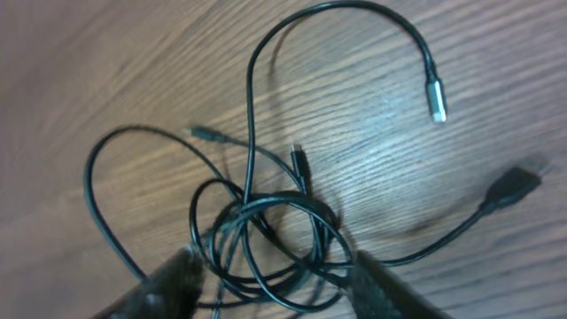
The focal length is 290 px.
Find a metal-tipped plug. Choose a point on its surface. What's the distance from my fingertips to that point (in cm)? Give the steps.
Where the fingertips would meet: pixel (280, 263), depth ≈ 9.5 cm
Metal-tipped plug: pixel (434, 85), depth ≈ 20.3 cm
Ahead = object depth - fingertip depth = 20.3 - 9.5 = 10.8 cm
Right of the fingertips ≈ 10.9 cm
Down from the fingertips ≈ -8.6 cm
Distance = √(ahead² + right² + down²) = √(10.8² + 10.9² + (-8.6)²) = 17.6 cm
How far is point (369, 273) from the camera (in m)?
0.073
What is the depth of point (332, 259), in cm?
23.1
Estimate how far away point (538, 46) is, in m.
0.185
